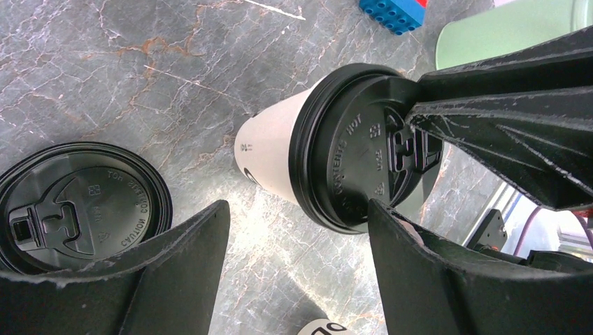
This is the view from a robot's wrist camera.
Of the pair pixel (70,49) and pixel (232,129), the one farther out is pixel (232,129).
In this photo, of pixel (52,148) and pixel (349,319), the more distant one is pixel (349,319).
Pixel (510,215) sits 0.53 meters from the camera.
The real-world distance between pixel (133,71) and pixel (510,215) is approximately 0.60 meters.
